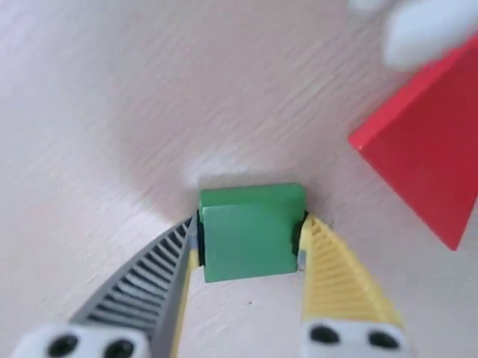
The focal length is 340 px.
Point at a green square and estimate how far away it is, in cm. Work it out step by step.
Position in the image: (250, 235)
Edge pixels: (249, 186), (256, 276)
Apparent size = √((256 − 249)² + (276 − 186)²) = 90 px
True size ≈ 3.7 cm
Distance from the camera = focal length × true size ÷ apparent size = 340 × 3.7 ÷ 90 = 14.0 cm
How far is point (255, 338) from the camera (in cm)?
17.2
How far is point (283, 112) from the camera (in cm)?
12.2
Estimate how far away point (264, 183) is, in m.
0.134
